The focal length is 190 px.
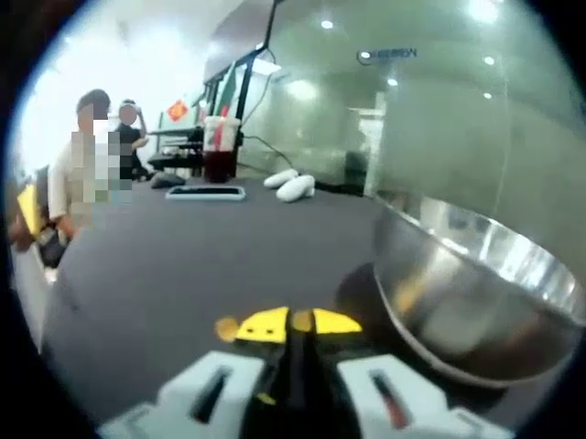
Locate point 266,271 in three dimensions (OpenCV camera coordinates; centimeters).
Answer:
(-3.1, 4.6, 17.1)

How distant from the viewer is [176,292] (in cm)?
11.9

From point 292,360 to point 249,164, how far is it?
4.329ft

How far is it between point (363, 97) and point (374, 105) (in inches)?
2.29

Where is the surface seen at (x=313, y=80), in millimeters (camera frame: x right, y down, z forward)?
(56, -637, 693)

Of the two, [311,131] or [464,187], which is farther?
[311,131]

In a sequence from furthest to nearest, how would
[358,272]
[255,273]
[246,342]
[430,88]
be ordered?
[430,88] → [358,272] → [255,273] → [246,342]

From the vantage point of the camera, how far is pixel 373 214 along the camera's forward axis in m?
0.414

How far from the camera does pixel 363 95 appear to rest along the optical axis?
541mm

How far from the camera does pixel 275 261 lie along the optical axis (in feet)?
0.618

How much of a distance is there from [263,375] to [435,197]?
0.552 metres

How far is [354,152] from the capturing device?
2.053 feet

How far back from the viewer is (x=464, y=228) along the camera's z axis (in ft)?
0.439

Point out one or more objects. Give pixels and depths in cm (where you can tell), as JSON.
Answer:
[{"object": "stainless steel bowl", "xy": [476, 283]}, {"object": "dark table", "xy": [183, 247], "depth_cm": 17.8}]

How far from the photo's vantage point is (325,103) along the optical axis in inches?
26.68

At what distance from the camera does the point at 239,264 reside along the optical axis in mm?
172

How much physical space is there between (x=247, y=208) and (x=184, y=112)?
12.569 ft

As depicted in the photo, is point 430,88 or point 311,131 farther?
point 311,131
